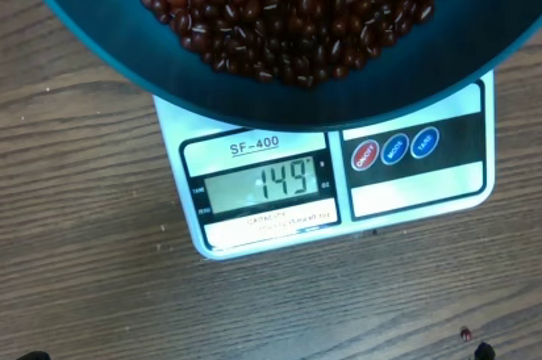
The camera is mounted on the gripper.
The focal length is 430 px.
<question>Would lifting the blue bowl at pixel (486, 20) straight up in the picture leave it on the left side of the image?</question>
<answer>no</answer>
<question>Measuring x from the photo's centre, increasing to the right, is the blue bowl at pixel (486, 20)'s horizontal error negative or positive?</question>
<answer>positive</answer>
